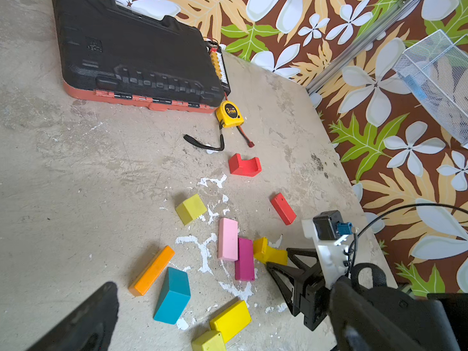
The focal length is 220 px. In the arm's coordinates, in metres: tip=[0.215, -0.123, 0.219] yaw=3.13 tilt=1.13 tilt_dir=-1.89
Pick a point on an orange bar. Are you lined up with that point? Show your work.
Orange bar: pixel (147, 278)
Spot straight below the gripper: (120, 315)
Error right in the image ≈ 0.016 m
Error up in the image ≈ 0.033 m
Image right, in the arm's axes = (cos(yaw), sin(yaw)) = (cos(3.13), sin(3.13)) = (-1.000, 0.012)
Image up, in the arm's axes = (-sin(yaw), cos(yaw)) = (-0.012, -1.000)
Move = error right * image right + error up * image up = 0.016 * (-1.000, 0.012) + 0.033 * (-0.012, -1.000) = (-0.016, -0.033) m
New position = tip + move = (0.215, -0.123) + (-0.016, -0.033) = (0.199, -0.156) m
Length of the move = sqrt((-0.016)^2 + (-0.033)^2) = 0.037 m
Lined up (within 0.02 m)? 0.037 >= 0.02, so no
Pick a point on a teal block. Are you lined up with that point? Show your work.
Teal block: pixel (175, 295)
Spot straight below the gripper: (120, 315)
Error right in the image ≈ 0.053 m
Error up in the image ≈ 0.019 m
Image right, in the arm's axes = (cos(yaw), sin(yaw)) = (cos(3.13), sin(3.13)) = (-1.000, 0.012)
Image up, in the arm's axes = (-sin(yaw), cos(yaw)) = (-0.012, -1.000)
Move = error right * image right + error up * image up = 0.053 * (-1.000, 0.012) + 0.019 * (-0.012, -1.000) = (-0.053, -0.018) m
New position = tip + move = (0.215, -0.123) + (-0.053, -0.018) = (0.162, -0.141) m
Length of the move = sqrt((-0.053)^2 + (-0.018)^2) = 0.056 m
Lined up (within 0.02 m)? 0.056 >= 0.02, so no
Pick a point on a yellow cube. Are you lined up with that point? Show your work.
Yellow cube: pixel (207, 346)
Spot straight below the gripper: (120, 315)
Error right in the image ≈ 0.098 m
Error up in the image ≈ -0.029 m
Image right, in the arm's axes = (cos(yaw), sin(yaw)) = (cos(3.13), sin(3.13)) = (-1.000, 0.012)
Image up, in the arm's axes = (-sin(yaw), cos(yaw)) = (-0.012, -1.000)
Move = error right * image right + error up * image up = 0.098 * (-1.000, 0.012) + (-0.029) * (-0.012, -1.000) = (-0.098, 0.030) m
New position = tip + move = (0.215, -0.123) + (-0.098, 0.030) = (0.117, -0.093) m
Length of the move = sqrt((-0.098)^2 + 0.030^2) = 0.102 m
Lined up (within 0.02 m)? 0.102 >= 0.02, so no
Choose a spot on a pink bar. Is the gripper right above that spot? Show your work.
Pink bar: pixel (229, 226)
Spot straight below the gripper: (120, 315)
Error right in the image ≈ 0.139 m
Error up in the image ≈ 0.119 m
Image right, in the arm's axes = (cos(yaw), sin(yaw)) = (cos(3.13), sin(3.13)) = (-1.000, 0.012)
Image up, in the arm's axes = (-sin(yaw), cos(yaw)) = (-0.012, -1.000)
Move = error right * image right + error up * image up = 0.139 * (-1.000, 0.012) + 0.119 * (-0.012, -1.000) = (-0.140, -0.117) m
New position = tip + move = (0.215, -0.123) + (-0.140, -0.117) = (0.075, -0.240) m
Length of the move = sqrt((-0.140)^2 + (-0.117)^2) = 0.182 m
Lined up (within 0.02 m)? 0.182 >= 0.02, so no
